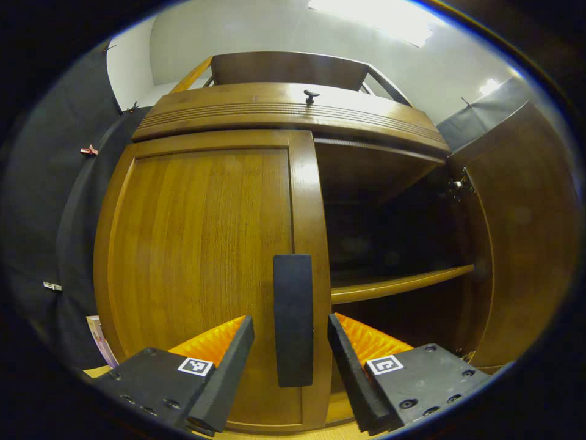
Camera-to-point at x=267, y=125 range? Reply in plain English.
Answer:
Somewhere near 227 mm.
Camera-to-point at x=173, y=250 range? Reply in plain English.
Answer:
Somewhere near 167 mm.
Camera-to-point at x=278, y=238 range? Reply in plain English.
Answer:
Somewhere near 184 mm.
